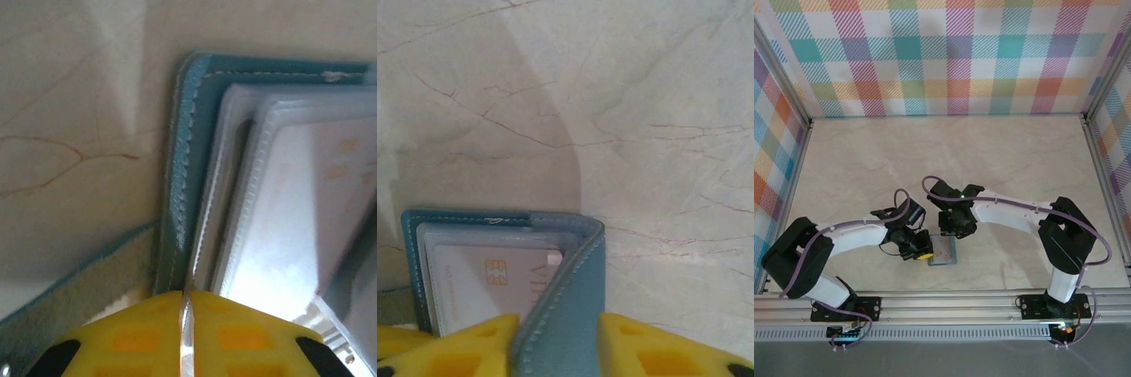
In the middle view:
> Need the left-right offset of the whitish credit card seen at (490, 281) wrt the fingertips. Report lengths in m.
left 0.028 m
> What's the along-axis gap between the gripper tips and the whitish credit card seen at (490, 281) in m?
0.042 m
